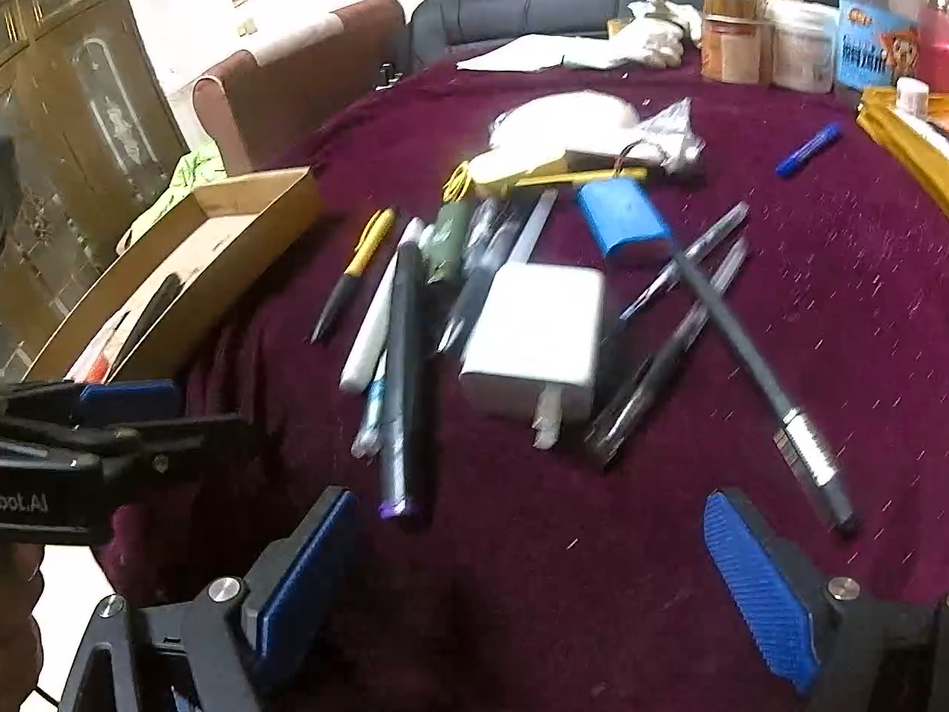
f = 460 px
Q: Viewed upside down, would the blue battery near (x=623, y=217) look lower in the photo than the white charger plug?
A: Yes
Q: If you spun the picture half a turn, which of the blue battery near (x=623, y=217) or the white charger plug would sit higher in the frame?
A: The white charger plug
